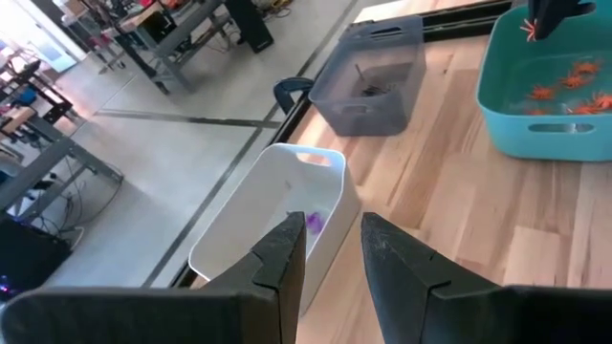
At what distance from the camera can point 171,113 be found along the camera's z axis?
3313mm

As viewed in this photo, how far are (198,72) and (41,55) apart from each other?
7.935 ft

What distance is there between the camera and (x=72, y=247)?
2.504 meters

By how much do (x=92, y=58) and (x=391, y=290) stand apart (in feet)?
20.707

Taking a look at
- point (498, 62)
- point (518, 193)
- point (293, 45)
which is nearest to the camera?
point (518, 193)

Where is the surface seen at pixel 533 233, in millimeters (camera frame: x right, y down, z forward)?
(217, 57, 295)

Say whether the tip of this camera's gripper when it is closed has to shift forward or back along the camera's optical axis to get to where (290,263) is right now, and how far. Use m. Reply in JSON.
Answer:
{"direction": "back", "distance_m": 0.041}

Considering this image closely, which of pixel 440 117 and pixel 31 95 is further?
pixel 31 95

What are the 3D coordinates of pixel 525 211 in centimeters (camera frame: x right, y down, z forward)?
(22.0, 3.8, 31.1)

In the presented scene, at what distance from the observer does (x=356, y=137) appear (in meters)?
0.490

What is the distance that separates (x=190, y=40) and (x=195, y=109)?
974 millimetres

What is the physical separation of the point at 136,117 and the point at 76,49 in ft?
6.173

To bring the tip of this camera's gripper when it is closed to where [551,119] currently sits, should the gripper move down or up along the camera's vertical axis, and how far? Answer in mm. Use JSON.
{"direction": "up", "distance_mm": 69}

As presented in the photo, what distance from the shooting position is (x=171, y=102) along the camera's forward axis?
3509mm

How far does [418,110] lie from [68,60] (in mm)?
5627

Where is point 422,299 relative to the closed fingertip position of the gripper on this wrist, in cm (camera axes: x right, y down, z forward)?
(1.3, 0.6, -4.7)

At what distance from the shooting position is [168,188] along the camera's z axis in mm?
2401

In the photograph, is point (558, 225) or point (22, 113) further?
point (22, 113)

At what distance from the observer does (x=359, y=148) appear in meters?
0.473

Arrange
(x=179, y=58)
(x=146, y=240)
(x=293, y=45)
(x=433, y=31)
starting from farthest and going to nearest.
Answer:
(x=179, y=58)
(x=293, y=45)
(x=146, y=240)
(x=433, y=31)

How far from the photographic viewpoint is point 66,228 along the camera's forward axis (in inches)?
107.13

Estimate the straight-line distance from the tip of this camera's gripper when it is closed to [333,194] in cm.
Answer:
32.2

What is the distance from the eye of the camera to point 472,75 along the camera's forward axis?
46.6cm

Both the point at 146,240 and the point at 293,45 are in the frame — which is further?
the point at 293,45

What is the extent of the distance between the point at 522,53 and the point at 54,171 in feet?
12.868

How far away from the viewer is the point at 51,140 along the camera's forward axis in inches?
103.09

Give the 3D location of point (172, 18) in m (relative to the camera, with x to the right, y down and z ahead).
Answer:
(-1.394, -1.606, 3.159)
